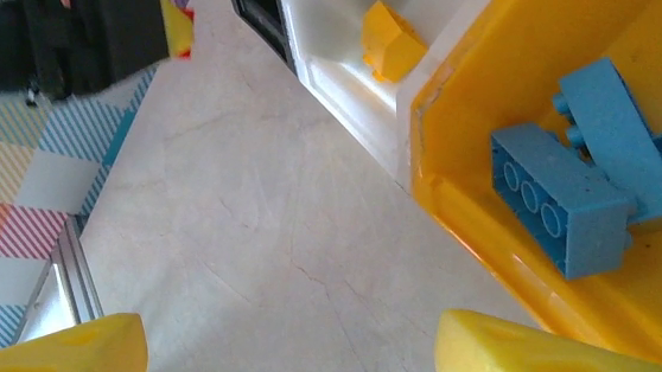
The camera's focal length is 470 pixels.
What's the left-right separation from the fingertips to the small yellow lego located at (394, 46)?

Right by 6.2 cm.

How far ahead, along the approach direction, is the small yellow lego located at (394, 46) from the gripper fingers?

19.9 cm.

